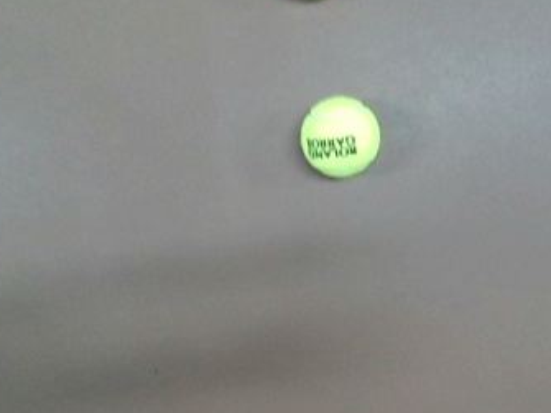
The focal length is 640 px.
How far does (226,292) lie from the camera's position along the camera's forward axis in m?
0.61

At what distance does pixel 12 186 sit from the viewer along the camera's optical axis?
63.1 centimetres

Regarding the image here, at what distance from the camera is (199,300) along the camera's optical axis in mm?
614

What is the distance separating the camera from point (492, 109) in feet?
1.85

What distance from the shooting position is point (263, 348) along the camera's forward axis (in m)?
0.61

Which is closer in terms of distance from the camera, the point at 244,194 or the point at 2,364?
the point at 244,194

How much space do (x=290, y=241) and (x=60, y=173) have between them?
0.23m

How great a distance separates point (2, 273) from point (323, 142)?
0.34 metres

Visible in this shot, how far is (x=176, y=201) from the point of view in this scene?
611 millimetres

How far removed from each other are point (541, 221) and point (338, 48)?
0.803 feet

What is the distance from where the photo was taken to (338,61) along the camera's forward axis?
58.2cm

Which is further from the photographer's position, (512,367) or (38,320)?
(38,320)

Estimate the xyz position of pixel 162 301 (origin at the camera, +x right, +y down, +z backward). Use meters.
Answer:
(-0.107, 0.092, -0.619)

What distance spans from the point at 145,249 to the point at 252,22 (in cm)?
23.2

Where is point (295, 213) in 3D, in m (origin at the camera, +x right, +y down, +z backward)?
(0.020, 0.007, -0.596)

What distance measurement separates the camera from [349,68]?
1.906 feet

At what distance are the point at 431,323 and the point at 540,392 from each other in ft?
0.41

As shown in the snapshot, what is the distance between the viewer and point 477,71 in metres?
0.56

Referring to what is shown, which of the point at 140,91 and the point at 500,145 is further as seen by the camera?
the point at 140,91

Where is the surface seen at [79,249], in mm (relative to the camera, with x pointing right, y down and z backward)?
(-184, 42, -626)

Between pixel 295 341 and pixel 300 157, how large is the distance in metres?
0.17
